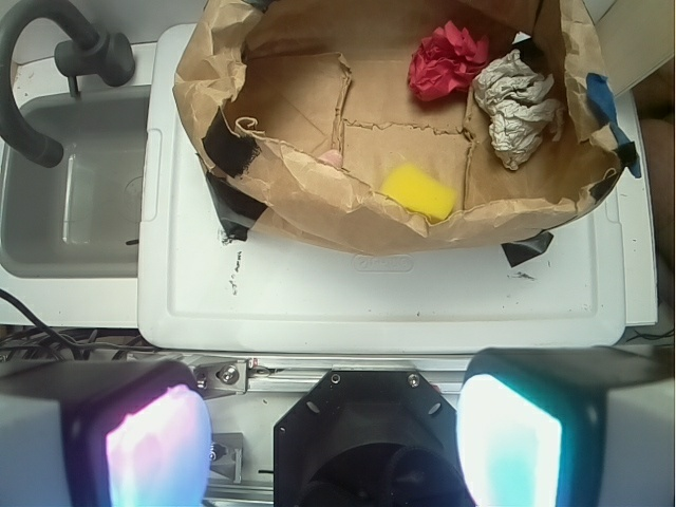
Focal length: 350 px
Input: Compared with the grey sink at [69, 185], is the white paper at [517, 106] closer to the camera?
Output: Yep.
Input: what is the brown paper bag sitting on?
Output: the brown paper bag is sitting on a white plastic lid.
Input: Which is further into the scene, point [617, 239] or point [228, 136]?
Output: Point [617, 239] sits farther back.
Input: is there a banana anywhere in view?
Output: no, there isn't one
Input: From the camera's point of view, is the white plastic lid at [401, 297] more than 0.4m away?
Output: Nope.
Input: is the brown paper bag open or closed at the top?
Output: it's open
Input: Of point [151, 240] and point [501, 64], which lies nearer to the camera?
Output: That's point [501, 64].
